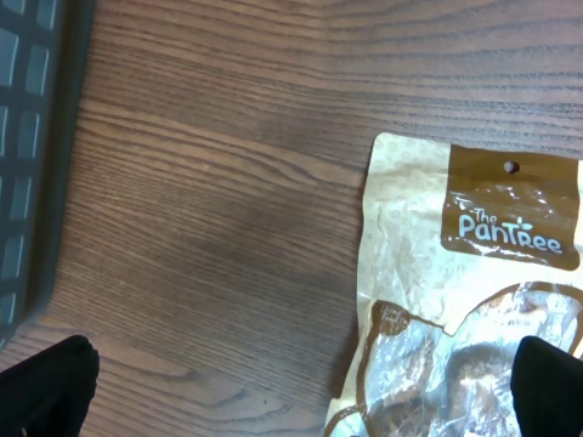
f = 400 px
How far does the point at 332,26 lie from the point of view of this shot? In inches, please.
9.4 in

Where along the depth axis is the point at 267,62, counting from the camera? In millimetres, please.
248 mm

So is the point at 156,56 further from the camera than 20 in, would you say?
no

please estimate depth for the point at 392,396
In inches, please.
9.0 in

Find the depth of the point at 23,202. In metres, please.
0.231 m

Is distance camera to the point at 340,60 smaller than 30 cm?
yes

